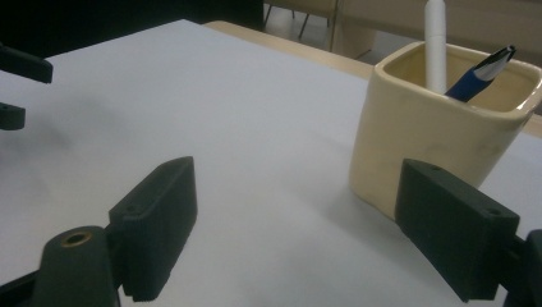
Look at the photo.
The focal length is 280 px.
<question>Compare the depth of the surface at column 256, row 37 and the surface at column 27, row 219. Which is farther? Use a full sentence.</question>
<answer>Ranking the surface at column 256, row 37 and the surface at column 27, row 219 by depth, the farther comes out as the surface at column 256, row 37.</answer>
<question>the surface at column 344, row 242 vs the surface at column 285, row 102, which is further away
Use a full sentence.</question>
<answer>Measured from the camera, the farther of the surface at column 344, row 242 and the surface at column 285, row 102 is the surface at column 285, row 102.</answer>
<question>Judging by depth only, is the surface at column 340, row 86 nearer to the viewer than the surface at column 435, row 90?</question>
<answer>No.</answer>
